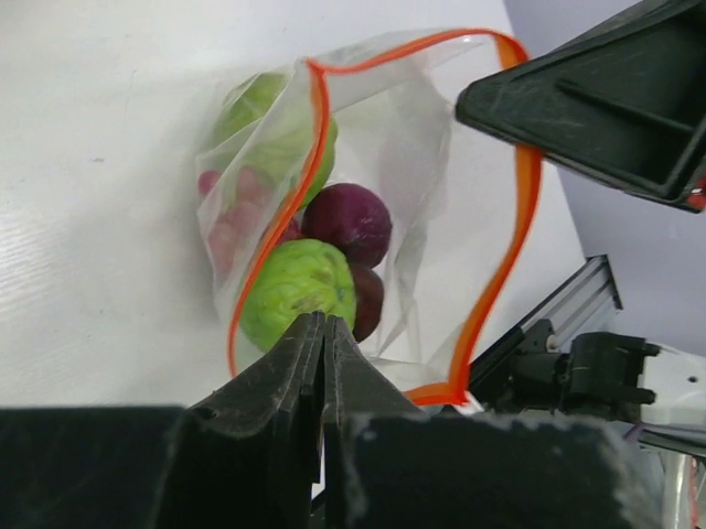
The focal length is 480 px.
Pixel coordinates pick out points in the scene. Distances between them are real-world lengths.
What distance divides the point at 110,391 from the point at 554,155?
11.51 inches

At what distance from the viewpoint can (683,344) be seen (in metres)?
0.743

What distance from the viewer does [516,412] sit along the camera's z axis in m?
0.556

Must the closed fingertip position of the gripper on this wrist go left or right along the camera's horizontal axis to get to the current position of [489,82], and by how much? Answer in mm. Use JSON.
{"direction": "right", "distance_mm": 59}

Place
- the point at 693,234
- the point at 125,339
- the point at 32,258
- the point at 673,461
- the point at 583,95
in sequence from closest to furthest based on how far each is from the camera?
the point at 583,95
the point at 32,258
the point at 125,339
the point at 693,234
the point at 673,461

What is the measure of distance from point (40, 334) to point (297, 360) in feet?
0.852

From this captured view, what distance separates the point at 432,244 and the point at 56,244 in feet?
1.154

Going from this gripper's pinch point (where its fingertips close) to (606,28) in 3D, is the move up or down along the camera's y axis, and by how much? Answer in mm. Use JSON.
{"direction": "up", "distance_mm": 103}

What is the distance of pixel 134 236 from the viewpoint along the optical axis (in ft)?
1.075

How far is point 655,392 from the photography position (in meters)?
0.440

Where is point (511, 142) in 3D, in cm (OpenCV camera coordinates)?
(6.4, -5.0, 19.7)

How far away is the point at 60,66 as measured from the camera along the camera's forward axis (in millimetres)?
311

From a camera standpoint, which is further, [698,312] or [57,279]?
[698,312]

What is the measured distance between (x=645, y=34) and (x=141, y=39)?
326 mm

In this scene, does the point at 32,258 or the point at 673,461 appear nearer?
the point at 32,258

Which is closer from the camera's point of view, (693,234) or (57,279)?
(57,279)

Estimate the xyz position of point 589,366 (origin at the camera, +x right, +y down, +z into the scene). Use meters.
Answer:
(0.234, 0.101, 0.476)

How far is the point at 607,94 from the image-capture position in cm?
17.5

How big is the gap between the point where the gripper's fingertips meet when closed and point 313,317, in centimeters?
1.3

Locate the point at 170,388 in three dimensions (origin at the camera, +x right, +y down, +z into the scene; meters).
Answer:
(-0.128, 0.087, 0.329)

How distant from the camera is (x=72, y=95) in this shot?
314 mm

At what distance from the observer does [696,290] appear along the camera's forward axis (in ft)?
2.302

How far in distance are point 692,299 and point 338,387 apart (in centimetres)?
80.2

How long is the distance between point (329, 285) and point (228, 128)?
138 millimetres

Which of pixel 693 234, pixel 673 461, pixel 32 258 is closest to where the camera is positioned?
pixel 32 258

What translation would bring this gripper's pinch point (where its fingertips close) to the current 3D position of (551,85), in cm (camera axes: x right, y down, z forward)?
(8.1, -8.4, 2.9)

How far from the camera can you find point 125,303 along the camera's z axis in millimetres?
319
